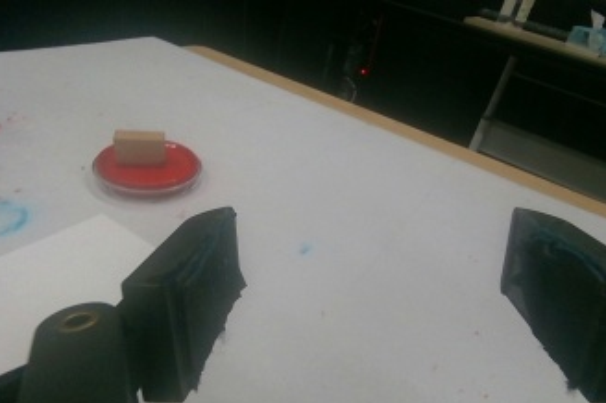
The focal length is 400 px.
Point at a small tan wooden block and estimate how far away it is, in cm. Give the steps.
Pixel: (139, 145)
Opposite edges: (115, 146), (165, 146)
Apparent size = 165 - 115 = 50 px
True size ≈ 3.6 cm
Distance from the camera = focal length × true size / apparent size = 400 × 3.6 / 50 = 28.8 cm
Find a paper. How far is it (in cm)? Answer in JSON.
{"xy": [67, 272], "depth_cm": 23.3}
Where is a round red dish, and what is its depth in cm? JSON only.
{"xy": [148, 180], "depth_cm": 30.0}
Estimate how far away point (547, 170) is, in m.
1.52
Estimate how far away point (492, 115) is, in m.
1.58
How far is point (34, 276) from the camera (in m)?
0.23
